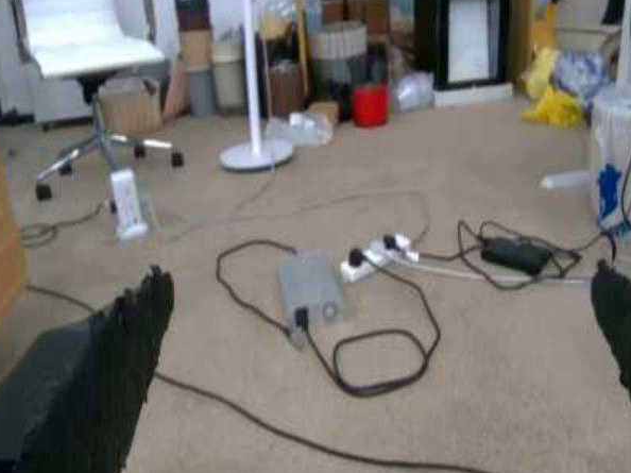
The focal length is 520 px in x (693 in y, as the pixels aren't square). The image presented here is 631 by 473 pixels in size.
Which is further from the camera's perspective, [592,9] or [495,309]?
[592,9]

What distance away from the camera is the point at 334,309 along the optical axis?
3.811 feet

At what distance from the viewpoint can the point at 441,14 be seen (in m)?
2.911

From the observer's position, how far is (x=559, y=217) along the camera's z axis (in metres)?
1.523

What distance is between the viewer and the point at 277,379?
1008mm

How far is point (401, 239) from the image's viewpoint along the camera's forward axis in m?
1.407

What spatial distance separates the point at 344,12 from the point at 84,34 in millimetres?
1650

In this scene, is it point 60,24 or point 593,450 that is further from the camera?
point 60,24

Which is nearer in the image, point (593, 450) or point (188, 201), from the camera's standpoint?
point (593, 450)

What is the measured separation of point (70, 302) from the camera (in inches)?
54.34

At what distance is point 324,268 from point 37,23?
1.655m

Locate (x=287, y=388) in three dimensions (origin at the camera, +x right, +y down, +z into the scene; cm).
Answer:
(-5.3, 21.9, 98.6)

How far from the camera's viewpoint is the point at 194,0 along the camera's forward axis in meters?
3.190

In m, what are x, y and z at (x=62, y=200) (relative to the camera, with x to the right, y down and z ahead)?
(-0.996, -0.103, 2.115)

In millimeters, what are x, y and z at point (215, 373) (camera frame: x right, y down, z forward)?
(-202, 210, 1052)

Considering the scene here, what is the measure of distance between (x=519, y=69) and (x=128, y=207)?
95.22 inches

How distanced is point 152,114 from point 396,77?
1430 millimetres

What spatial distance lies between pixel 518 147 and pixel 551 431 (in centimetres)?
151.6

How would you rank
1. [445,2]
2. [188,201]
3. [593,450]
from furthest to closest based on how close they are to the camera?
[445,2]
[188,201]
[593,450]

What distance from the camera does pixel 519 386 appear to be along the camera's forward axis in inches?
36.09

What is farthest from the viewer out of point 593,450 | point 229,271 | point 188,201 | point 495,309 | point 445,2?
point 445,2

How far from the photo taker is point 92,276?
1.507 meters

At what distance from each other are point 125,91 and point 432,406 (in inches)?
95.87
